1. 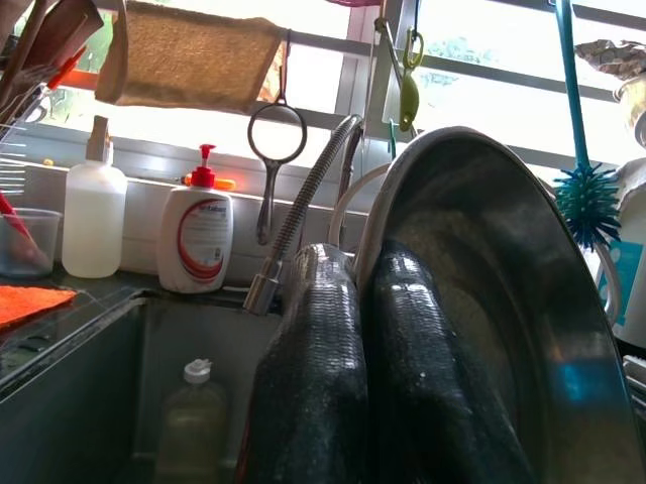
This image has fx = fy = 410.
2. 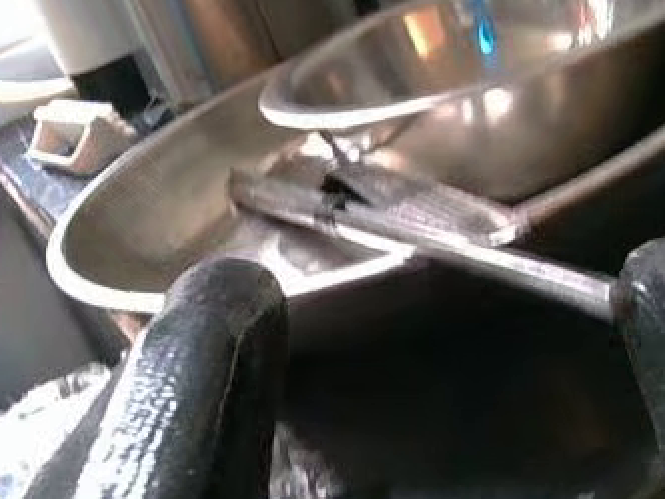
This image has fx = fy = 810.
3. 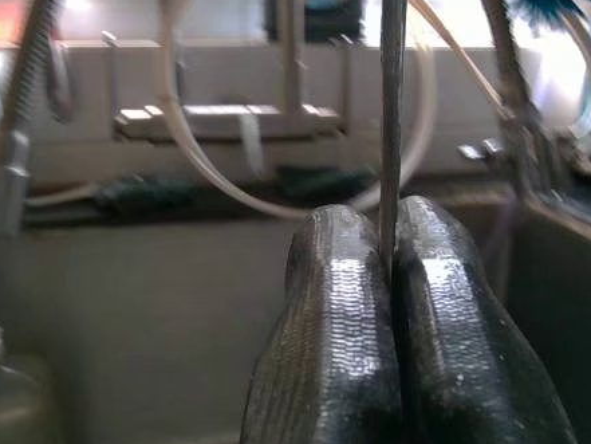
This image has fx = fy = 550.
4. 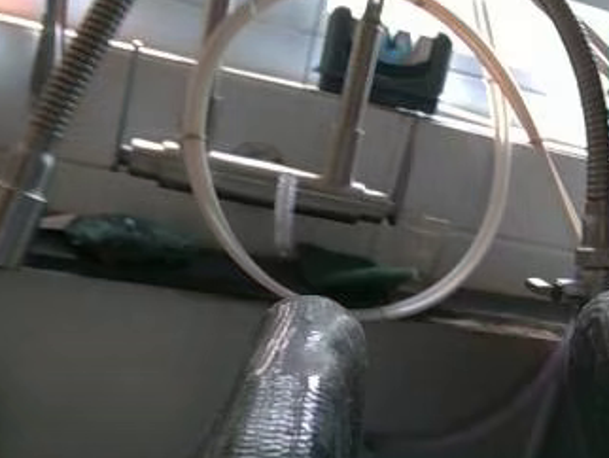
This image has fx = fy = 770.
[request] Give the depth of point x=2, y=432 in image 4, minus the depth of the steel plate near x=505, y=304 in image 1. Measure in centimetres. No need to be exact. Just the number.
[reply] 30
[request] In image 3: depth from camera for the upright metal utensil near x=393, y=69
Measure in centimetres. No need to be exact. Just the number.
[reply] 8
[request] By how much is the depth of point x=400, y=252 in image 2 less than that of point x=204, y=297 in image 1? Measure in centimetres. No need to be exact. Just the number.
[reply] 36
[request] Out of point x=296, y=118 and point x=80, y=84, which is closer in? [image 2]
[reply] point x=296, y=118
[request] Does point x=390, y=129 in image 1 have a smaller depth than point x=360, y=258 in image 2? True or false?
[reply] False.
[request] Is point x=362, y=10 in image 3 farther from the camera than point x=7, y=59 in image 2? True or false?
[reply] False.
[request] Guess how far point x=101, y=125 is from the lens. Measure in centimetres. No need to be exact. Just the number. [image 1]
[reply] 48
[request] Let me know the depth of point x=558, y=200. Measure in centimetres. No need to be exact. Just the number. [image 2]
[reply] 14
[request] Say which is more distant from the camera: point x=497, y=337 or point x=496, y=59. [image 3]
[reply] point x=496, y=59
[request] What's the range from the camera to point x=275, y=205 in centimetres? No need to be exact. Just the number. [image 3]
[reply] 43
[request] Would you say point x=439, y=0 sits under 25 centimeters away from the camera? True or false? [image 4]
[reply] False.
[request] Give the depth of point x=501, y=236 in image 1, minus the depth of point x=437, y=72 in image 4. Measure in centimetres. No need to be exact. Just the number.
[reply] -36
